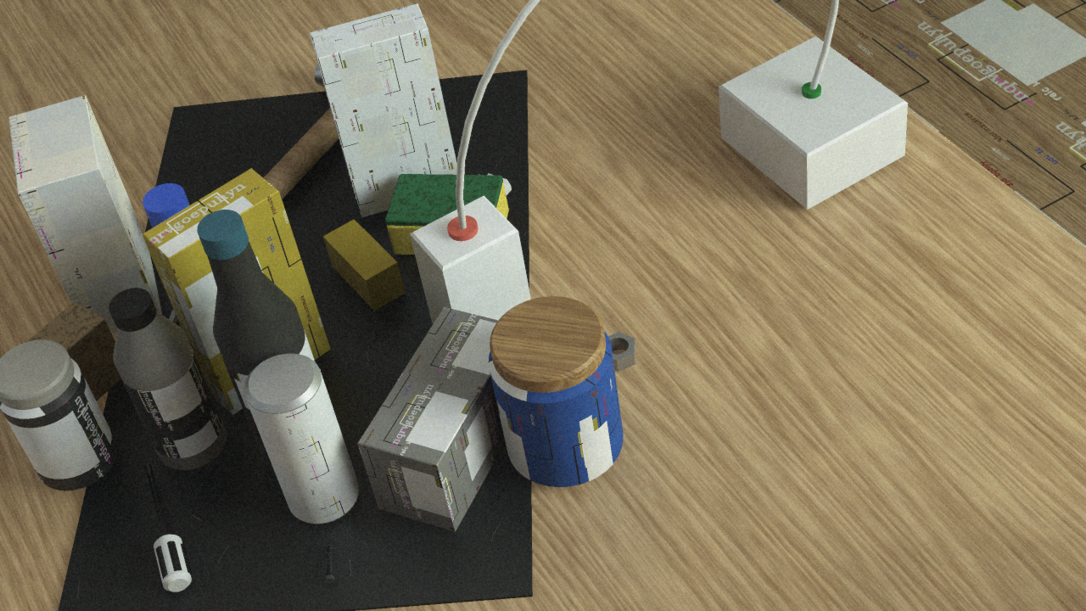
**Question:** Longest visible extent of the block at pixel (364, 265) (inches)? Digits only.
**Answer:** 3.1

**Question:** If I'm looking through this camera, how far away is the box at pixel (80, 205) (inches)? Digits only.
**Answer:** 48.1

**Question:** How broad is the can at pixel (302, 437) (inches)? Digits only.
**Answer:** 2.0

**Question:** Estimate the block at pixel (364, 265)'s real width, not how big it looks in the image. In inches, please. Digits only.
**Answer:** 1.7

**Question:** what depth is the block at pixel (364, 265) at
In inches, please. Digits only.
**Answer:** 50.7

